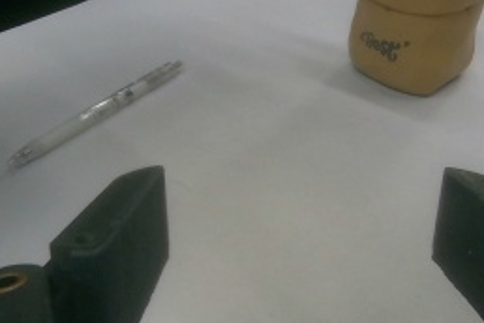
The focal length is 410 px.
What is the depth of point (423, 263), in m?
0.19
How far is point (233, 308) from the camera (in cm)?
17.9
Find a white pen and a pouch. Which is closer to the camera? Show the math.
White pen: at (134, 92), depth ≈ 31.0 cm
Pouch: at (415, 17), depth ≈ 24.2 cm
Depths: 24.2 < 31.0
Closer: pouch
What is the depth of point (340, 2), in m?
0.41
